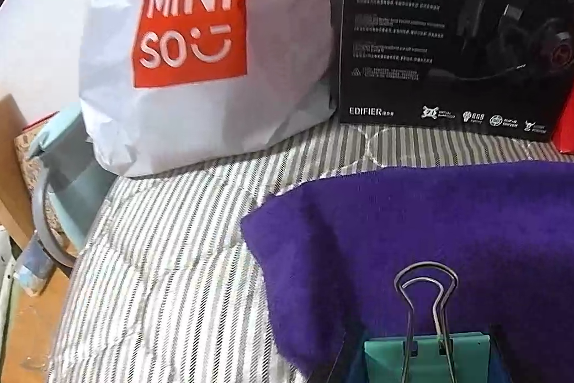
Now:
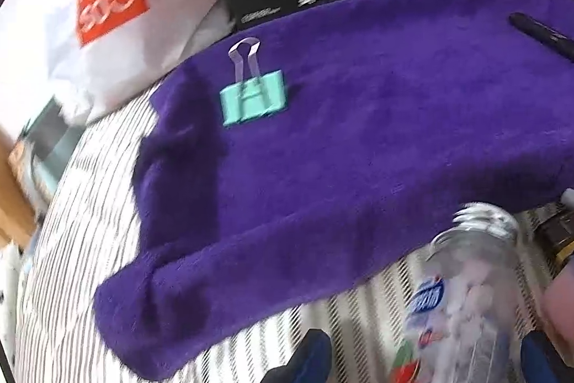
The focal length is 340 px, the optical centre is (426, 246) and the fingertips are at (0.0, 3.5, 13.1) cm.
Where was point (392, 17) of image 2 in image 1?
[540, 193]
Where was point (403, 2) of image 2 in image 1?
[555, 178]
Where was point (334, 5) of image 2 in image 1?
[488, 164]
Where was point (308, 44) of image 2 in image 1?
[454, 216]
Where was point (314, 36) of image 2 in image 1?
[462, 202]
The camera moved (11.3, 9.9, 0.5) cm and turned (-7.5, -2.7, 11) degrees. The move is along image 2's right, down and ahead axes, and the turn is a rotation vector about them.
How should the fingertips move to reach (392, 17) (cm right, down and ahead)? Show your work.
Same point in image 1: (540, 193)
Lens distortion: too large to triangulate
Estimated depth: about 22.9 cm
Right of the camera: about -2.8 cm
Down from the camera: about -18.6 cm
From the fingertips = (right, down, depth) - fingertips = (-2.8, -18.6, 22.9) - (0.0, 3.5, 13.1) = (-2.8, -22.1, 9.8) cm
Between the fingers? no
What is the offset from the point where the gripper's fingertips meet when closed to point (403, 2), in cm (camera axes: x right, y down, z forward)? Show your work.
Same point in image 1: (555, 178)
Lens distortion: too large to triangulate
Estimated depth: about 22.4 cm
Right of the camera: about -1.8 cm
Down from the camera: about -19.9 cm
From the fingertips = (right, down, depth) - fingertips = (-1.8, -19.9, 22.4) - (0.0, 3.5, 13.1) = (-1.8, -23.4, 9.3) cm
Between the fingers? no
